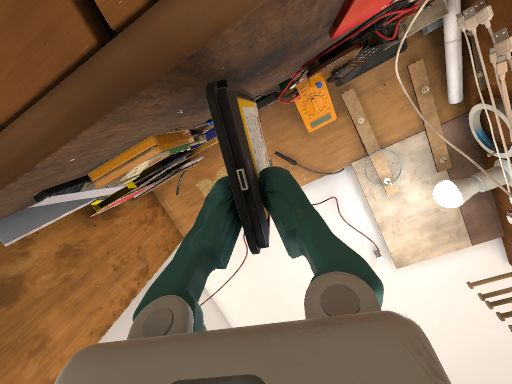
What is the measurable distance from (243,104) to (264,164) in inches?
2.12

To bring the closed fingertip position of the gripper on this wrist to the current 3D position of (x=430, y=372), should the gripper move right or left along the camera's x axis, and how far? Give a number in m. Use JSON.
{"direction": "right", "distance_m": 0.026}

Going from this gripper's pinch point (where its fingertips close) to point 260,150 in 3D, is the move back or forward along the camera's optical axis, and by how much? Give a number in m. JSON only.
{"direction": "forward", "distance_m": 0.035}

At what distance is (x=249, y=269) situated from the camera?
0.765 meters

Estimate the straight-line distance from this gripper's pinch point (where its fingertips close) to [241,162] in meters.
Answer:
0.034

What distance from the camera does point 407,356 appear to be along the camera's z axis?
1.46 inches

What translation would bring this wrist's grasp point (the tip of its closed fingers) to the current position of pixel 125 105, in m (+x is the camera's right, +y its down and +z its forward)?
(-0.073, -0.047, 0.014)

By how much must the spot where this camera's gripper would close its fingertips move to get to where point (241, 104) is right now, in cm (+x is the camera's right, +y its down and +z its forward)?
(-0.6, -3.9, -1.1)

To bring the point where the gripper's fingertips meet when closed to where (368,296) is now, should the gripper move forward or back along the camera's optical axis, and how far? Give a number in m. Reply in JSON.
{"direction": "back", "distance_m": 0.063}

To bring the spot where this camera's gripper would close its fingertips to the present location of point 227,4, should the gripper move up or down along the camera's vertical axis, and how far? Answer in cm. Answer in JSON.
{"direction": "up", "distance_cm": 8.4}

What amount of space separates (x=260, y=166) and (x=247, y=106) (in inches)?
1.34

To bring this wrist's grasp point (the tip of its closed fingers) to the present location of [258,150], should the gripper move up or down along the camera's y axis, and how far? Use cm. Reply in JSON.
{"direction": "up", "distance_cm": 2.3}

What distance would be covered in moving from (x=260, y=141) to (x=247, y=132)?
0.059m

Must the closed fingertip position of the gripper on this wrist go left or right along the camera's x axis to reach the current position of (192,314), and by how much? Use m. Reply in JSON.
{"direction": "left", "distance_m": 0.018}

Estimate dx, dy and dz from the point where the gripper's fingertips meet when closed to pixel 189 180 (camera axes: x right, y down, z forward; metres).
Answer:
(-0.184, -0.030, 0.553)

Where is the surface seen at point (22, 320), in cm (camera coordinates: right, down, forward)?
(-33.1, 18.2, 34.5)

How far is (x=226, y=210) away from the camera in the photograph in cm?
10.2

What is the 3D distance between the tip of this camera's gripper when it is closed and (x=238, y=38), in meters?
0.082

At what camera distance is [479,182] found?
1.560ft

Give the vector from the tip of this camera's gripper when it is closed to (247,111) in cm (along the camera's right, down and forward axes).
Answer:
(-0.4, -4.2, 0.7)
